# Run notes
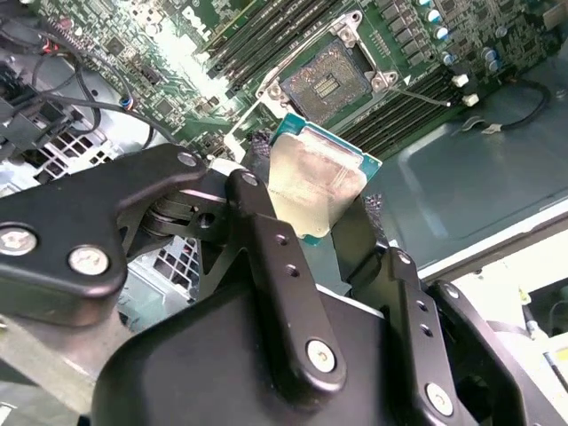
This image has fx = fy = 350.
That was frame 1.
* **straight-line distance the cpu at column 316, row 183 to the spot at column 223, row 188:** 49 mm.
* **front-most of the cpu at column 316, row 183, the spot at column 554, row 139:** The cpu at column 316, row 183.
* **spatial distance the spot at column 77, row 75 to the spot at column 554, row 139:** 358 mm.
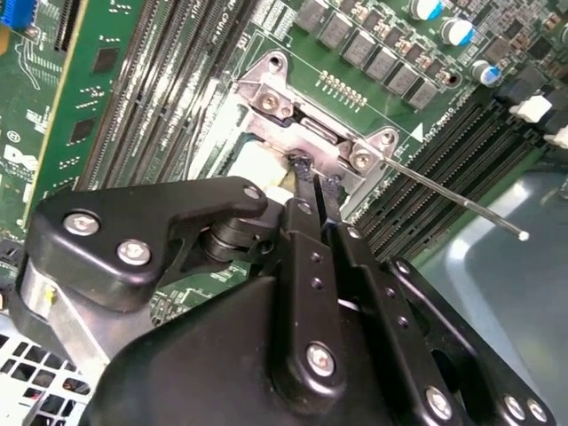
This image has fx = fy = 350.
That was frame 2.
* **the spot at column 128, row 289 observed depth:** 64 mm.
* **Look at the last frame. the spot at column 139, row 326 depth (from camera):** 67 mm.
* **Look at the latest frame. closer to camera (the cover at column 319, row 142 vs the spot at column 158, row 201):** The spot at column 158, row 201.
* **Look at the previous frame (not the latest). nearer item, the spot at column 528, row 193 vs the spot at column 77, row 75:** The spot at column 528, row 193.
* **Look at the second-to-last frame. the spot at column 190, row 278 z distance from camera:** 349 mm.
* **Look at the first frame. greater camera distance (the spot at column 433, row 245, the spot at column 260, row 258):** The spot at column 433, row 245.
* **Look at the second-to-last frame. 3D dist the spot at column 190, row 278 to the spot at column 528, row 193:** 287 mm.
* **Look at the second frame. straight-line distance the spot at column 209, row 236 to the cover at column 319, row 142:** 65 mm.
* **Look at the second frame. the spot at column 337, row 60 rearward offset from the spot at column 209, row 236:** 27 mm.
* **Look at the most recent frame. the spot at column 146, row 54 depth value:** 131 mm.
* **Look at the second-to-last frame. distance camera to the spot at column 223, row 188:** 109 mm.
